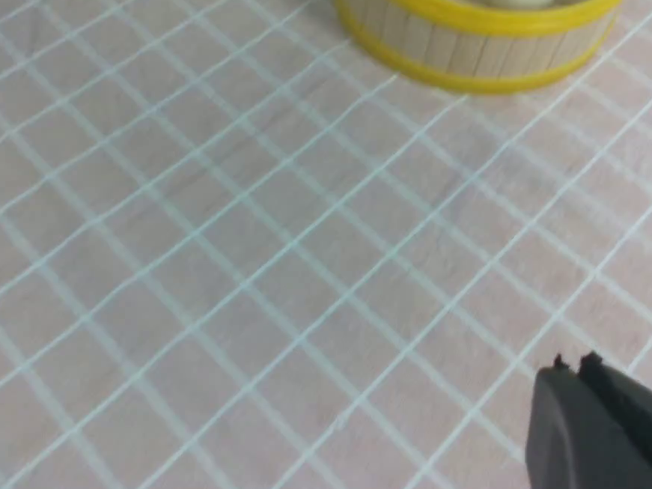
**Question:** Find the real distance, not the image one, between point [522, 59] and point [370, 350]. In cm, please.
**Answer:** 23.2 cm

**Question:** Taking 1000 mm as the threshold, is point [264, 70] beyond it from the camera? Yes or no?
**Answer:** no

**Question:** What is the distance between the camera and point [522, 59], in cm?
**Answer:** 47.7 cm

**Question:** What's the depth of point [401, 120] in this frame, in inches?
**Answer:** 19.3 in

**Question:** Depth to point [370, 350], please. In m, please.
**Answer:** 0.401 m

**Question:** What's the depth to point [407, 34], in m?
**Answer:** 0.480 m

